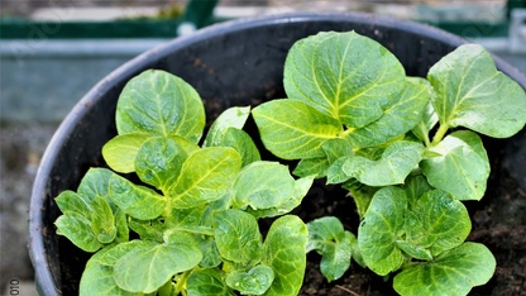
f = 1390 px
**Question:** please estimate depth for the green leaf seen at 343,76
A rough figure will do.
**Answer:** 76 centimeters.

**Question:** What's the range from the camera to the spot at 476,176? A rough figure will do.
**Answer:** 75 centimeters.

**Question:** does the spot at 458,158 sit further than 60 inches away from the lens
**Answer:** No.

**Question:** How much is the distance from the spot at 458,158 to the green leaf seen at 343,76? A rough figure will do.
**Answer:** 8 centimeters.

